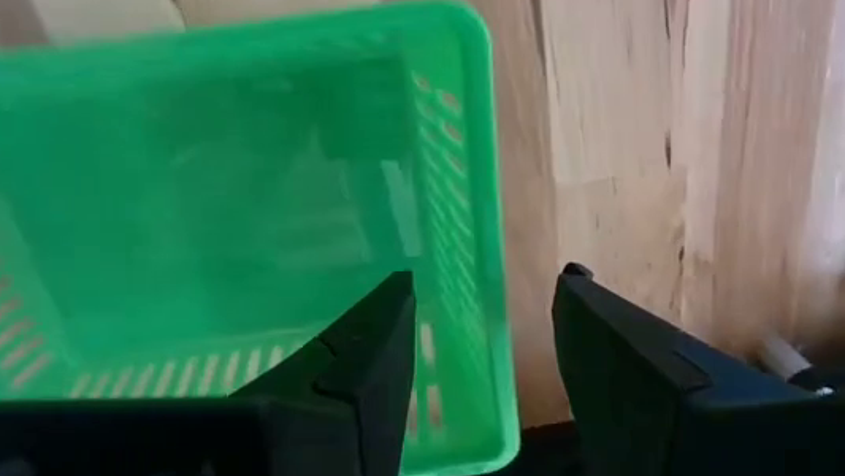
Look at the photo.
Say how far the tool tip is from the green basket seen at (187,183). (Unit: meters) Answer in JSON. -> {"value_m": 0.102}
